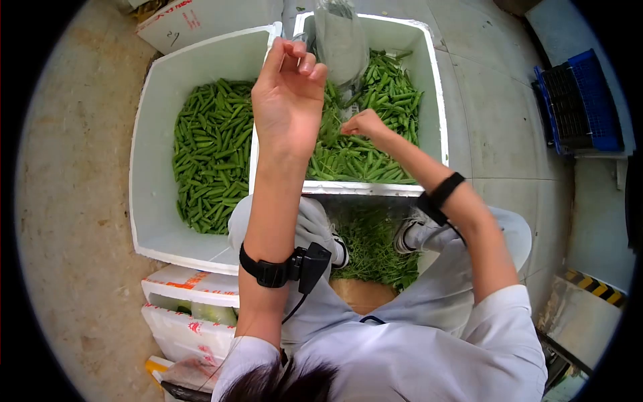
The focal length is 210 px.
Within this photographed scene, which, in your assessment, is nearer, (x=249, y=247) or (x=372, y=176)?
(x=249, y=247)

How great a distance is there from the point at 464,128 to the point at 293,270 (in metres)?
0.839

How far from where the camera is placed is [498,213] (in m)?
0.292

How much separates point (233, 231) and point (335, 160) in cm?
36.5

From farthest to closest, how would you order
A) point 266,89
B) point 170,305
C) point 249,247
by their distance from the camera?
point 170,305 → point 249,247 → point 266,89

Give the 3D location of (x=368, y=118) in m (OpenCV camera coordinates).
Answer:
(0.079, -0.163, 0.370)

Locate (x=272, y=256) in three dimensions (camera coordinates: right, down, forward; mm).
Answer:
(-61, 60, 215)

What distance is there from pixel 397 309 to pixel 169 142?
0.829 meters

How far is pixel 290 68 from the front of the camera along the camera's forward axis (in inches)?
6.84

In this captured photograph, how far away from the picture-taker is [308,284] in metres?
0.257

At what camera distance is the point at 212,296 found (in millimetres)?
394

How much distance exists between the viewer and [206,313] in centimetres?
45.0

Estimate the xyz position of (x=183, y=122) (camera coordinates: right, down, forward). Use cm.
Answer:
(-49.3, -27.1, 53.4)

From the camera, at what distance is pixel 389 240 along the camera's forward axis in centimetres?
69.2

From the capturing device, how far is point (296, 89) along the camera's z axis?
18.2 centimetres

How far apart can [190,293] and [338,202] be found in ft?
1.760

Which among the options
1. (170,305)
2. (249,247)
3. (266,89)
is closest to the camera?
(266,89)

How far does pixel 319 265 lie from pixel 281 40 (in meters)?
0.249

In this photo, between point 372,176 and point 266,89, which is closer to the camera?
point 266,89

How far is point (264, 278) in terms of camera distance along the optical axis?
0.722 ft

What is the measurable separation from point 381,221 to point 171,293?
0.685 m

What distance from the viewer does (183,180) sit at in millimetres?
569
